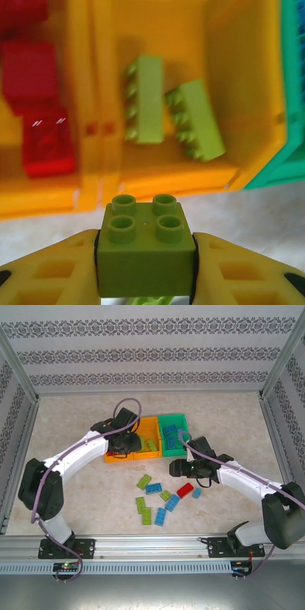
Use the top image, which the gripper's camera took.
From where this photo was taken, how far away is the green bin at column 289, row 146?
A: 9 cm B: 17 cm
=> B
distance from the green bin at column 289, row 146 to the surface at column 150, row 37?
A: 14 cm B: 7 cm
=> A
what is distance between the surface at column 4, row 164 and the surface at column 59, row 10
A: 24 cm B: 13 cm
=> B
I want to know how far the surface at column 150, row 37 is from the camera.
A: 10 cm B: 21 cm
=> B
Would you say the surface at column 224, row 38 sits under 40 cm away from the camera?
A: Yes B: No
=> A
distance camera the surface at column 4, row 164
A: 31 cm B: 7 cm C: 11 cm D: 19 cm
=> D
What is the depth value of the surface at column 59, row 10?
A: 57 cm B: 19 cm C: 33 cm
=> B
